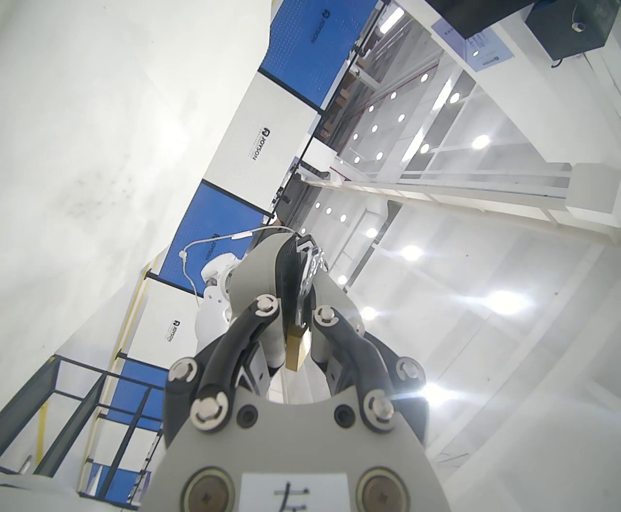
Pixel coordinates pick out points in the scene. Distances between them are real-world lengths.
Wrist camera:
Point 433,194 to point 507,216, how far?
Approximately 2.16 metres.
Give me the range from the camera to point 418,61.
Approximately 10.02 metres.
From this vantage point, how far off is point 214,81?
Approximately 0.34 metres.
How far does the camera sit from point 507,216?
Approximately 5.98 metres.
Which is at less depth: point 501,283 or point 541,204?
Point 541,204.
